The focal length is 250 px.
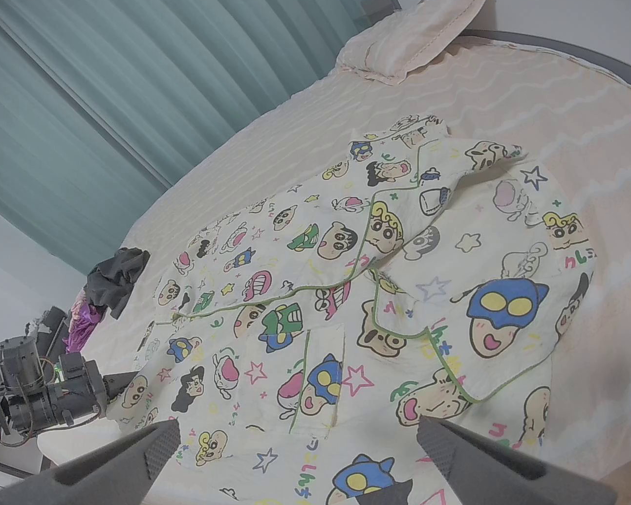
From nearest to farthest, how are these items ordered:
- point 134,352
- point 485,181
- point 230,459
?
point 230,459, point 485,181, point 134,352

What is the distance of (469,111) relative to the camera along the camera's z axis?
1.114 feet

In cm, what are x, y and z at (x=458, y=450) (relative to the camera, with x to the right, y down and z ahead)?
(5.0, 6.2, 6.2)

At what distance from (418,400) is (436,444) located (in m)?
0.071

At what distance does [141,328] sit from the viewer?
438 millimetres

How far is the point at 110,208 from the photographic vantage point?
162.0 cm

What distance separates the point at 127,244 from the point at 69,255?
1.332m

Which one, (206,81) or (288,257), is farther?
(206,81)

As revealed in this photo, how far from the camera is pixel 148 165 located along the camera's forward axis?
1.532 m

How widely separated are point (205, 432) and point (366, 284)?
0.223 metres

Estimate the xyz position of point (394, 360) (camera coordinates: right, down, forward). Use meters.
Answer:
(0.058, 0.074, 0.165)

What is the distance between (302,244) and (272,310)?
0.316ft

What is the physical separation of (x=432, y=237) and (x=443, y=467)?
0.634 feet

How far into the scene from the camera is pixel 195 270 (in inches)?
17.65

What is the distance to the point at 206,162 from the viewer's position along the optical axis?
4.036ft

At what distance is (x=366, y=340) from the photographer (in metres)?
0.187

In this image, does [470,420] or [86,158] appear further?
[86,158]

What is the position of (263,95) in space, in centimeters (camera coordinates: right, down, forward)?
(-28.9, -95.2, 141.4)

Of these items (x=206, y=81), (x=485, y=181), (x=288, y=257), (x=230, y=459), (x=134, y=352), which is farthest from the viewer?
(x=206, y=81)

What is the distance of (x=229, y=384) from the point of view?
230 mm

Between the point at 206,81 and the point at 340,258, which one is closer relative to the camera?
the point at 340,258

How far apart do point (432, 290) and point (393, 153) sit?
0.217m

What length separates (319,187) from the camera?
0.388 meters
